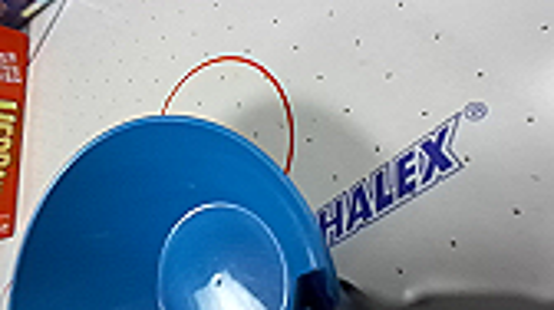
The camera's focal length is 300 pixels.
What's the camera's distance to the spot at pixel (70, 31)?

I'd say 0.327 metres.

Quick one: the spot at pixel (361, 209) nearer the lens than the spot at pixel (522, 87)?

nope

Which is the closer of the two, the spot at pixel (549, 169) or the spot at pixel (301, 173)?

The spot at pixel (549, 169) is closest.

